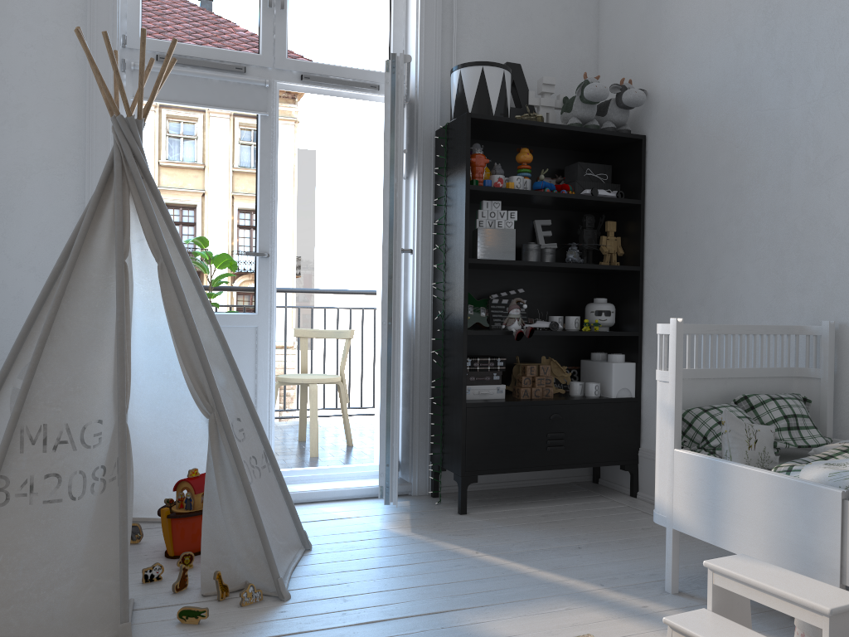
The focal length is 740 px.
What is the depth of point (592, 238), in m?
3.48
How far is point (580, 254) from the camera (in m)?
3.37
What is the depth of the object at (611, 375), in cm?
350.0
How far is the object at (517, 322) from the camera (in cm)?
315.4
